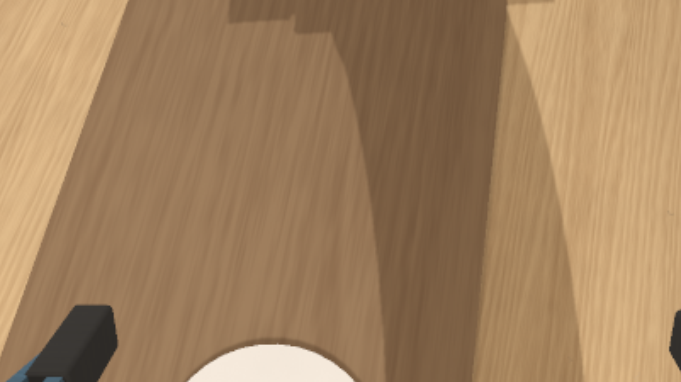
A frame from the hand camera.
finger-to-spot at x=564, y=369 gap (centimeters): 26.8
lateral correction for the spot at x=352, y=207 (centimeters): left by 1.9
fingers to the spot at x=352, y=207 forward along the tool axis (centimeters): 24.5
